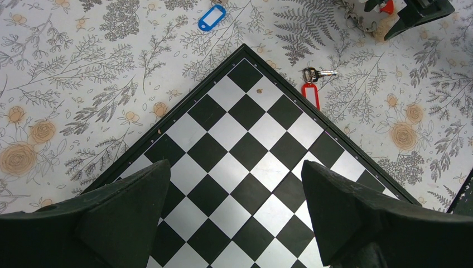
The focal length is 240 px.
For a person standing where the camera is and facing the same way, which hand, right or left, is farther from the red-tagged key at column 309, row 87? Left.
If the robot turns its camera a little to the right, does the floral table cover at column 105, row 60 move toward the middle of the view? No.
